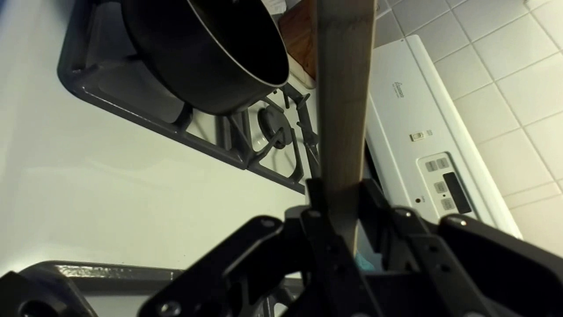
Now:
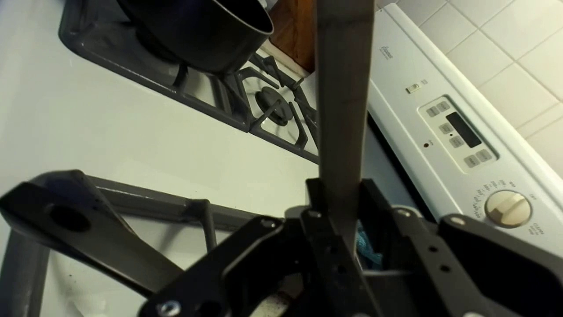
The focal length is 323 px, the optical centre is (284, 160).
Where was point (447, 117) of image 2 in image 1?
[444, 175]
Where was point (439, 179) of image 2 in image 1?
hidden
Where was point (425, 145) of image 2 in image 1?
[417, 200]
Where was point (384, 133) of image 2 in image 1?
[379, 175]
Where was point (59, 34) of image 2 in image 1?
[58, 74]
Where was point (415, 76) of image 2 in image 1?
[422, 124]
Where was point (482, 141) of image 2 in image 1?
[471, 211]
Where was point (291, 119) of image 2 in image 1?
[290, 144]
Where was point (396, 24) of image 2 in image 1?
[414, 60]
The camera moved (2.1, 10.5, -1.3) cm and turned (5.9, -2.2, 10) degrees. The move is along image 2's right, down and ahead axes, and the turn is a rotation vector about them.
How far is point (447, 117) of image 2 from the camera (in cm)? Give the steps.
Match in image 1: (444, 175)
Lens distortion: small
With the camera's turn undone = (444, 175) rotated by (-5.9, 2.2, -10) degrees = (464, 179)
Shift in y = 179 - 117 = 62 px
Pixels from centre = 179 - 160 = 19 px
Depth = (focal length * move down - pixels from centre * move ahead) / shift = (323 * 10.5 - 19 * (-1.3)) / 62 = (3391.5 - (-24.7)) / 62 = 3416.2 / 62 = 55.1 cm
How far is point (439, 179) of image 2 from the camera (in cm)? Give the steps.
Match in image 1: hidden, so can't triangulate
Estimated depth: about 51.0 cm
